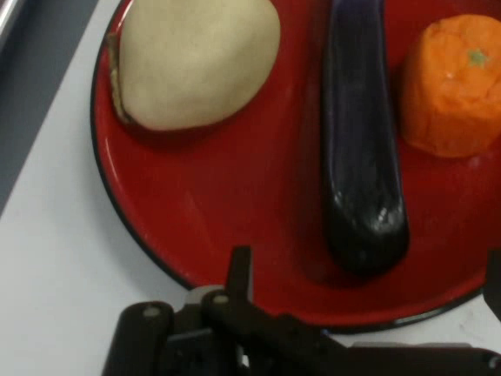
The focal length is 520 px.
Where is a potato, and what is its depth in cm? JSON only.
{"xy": [197, 46], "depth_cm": 23.8}
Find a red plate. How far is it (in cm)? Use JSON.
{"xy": [234, 184], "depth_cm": 28.1}
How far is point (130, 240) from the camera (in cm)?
28.1
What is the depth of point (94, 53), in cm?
31.9
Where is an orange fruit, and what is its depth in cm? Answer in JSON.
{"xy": [463, 84], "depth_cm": 22.6}
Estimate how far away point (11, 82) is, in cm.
32.0
